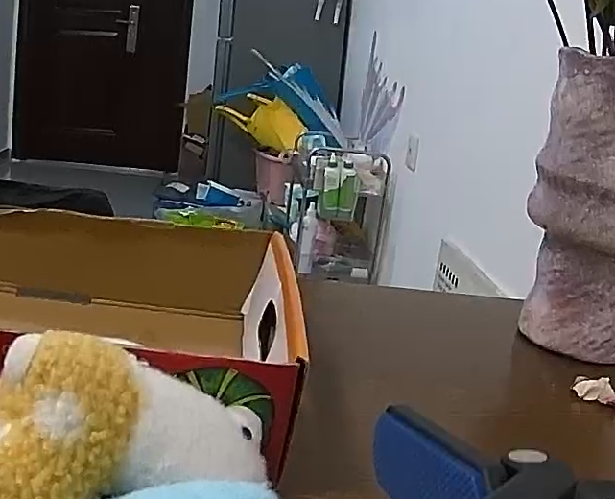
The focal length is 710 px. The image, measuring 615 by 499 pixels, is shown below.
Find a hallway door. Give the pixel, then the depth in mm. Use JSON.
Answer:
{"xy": [110, 11], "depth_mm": 4424}

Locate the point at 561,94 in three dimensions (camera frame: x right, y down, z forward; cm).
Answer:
(21.0, -12.1, 54.5)

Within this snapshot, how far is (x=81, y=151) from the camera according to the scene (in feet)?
15.270

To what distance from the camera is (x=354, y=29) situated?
282.5 centimetres

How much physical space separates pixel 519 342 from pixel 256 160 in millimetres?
2379

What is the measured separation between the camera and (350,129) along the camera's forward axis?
2724mm

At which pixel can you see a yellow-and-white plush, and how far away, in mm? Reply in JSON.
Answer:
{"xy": [67, 424], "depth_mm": 242}

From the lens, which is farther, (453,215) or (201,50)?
(201,50)

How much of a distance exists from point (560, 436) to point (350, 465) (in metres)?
0.155

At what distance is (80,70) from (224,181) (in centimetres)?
198.0

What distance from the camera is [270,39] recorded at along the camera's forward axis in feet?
9.713

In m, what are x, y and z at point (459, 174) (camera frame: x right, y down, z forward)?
(0.340, -0.163, 1.558)

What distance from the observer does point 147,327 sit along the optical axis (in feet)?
1.634

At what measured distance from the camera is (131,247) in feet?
1.698

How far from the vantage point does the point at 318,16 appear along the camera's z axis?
295.5cm

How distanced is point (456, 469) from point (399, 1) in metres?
2.195

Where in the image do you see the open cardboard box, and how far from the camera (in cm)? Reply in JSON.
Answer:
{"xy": [48, 266], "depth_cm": 51.3}

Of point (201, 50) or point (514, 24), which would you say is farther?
point (201, 50)

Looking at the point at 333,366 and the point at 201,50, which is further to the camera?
the point at 201,50

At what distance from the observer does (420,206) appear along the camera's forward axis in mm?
1811
